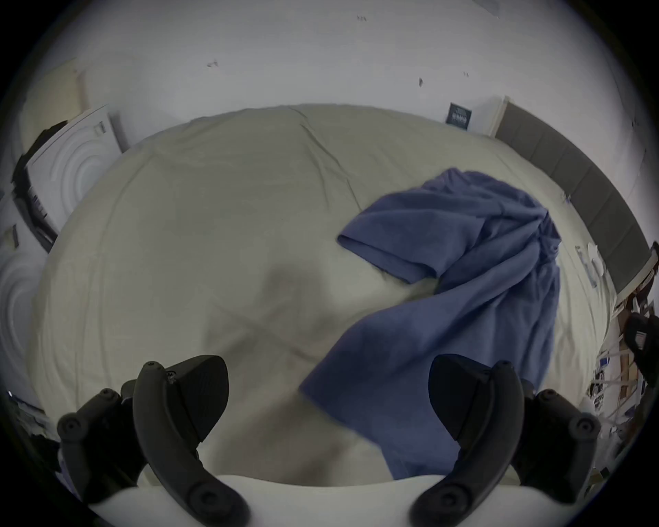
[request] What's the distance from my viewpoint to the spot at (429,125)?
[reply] 44.0 centimeters
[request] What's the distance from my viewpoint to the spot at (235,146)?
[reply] 28.4 centimeters
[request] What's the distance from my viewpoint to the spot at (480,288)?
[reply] 12.6 centimeters
